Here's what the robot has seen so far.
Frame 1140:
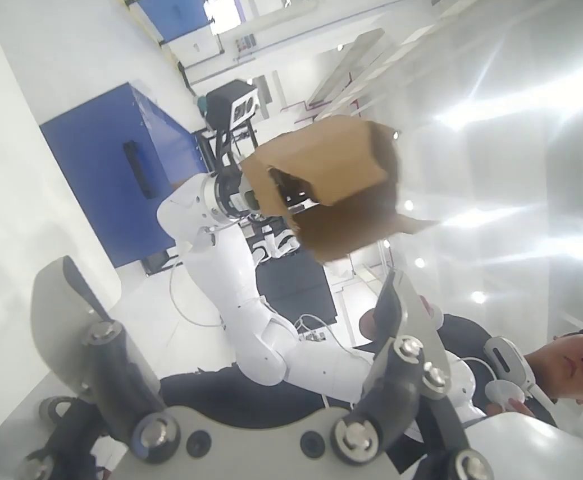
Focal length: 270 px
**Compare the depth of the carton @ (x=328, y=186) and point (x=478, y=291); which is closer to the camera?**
carton @ (x=328, y=186)

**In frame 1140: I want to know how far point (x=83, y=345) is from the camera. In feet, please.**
0.2

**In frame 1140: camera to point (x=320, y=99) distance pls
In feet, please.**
25.2

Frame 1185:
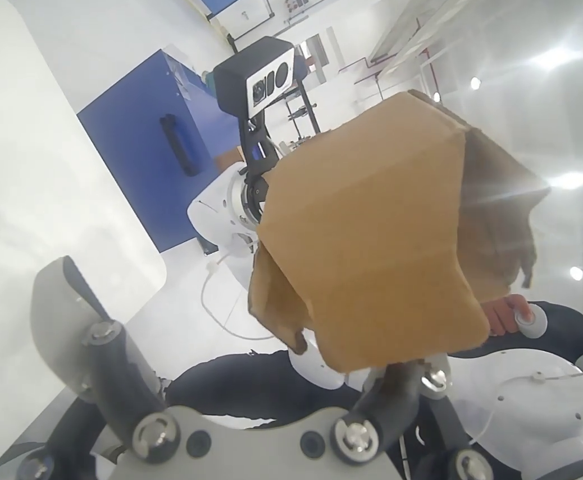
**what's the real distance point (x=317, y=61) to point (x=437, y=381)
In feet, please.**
25.9

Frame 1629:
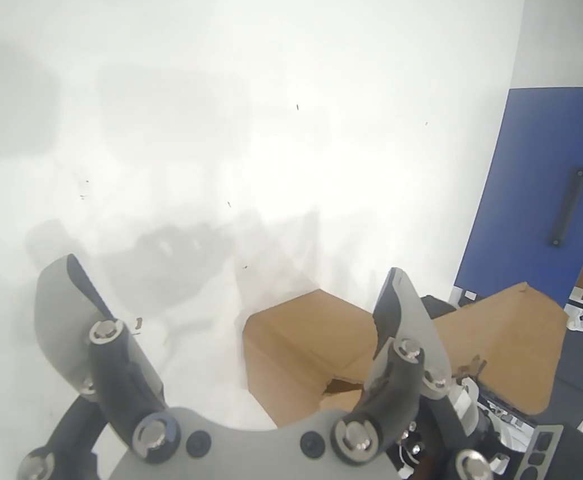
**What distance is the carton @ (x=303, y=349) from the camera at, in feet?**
0.6

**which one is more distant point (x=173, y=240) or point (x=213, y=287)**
point (x=213, y=287)

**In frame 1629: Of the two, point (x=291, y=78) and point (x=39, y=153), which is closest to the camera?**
point (x=39, y=153)

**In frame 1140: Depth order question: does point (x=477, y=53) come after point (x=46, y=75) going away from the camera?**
yep

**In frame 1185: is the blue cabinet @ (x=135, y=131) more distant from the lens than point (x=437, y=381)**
yep

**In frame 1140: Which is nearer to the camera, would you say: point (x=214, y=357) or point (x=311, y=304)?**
point (x=214, y=357)

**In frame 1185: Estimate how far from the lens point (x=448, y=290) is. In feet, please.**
0.2

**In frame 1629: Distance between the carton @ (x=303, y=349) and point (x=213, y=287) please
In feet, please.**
0.2

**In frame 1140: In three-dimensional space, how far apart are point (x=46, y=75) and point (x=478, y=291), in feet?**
25.2

